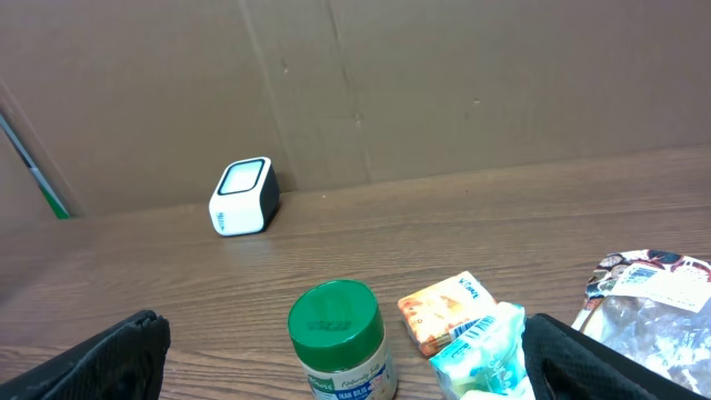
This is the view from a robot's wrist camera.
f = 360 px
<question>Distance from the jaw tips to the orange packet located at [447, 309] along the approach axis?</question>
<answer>167 mm</answer>
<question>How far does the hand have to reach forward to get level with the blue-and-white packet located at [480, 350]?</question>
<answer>104 mm</answer>
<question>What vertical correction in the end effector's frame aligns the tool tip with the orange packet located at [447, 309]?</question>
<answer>Down by 141 mm</answer>
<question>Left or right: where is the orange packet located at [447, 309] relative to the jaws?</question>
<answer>Right</answer>
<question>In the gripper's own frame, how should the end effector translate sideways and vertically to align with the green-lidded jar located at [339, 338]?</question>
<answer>Left by 9 mm / down by 106 mm</answer>
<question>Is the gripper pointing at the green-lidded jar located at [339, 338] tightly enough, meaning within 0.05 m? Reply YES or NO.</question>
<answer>NO</answer>
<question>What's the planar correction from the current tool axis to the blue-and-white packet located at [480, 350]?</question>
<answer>Right by 85 mm / down by 120 mm</answer>
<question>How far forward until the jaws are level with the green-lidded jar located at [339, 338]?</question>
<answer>101 mm</answer>
